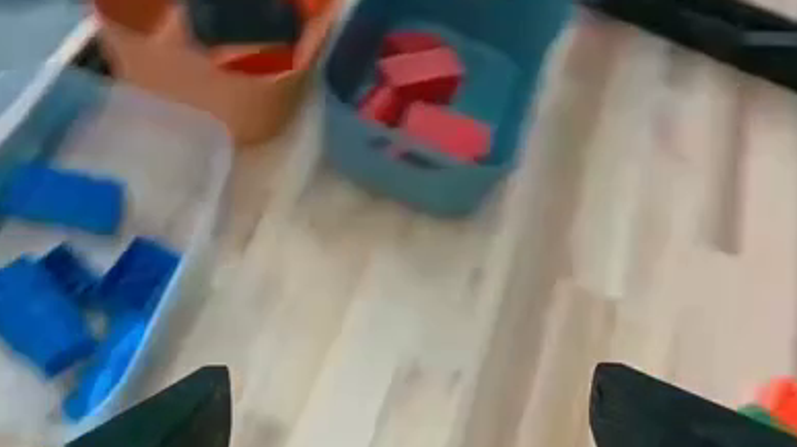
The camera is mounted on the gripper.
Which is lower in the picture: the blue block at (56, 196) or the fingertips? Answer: the fingertips
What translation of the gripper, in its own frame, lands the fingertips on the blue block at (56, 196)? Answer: 19.1 cm left, 3.5 cm down and 30.7 cm forward
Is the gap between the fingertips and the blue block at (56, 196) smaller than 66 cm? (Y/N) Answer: Y
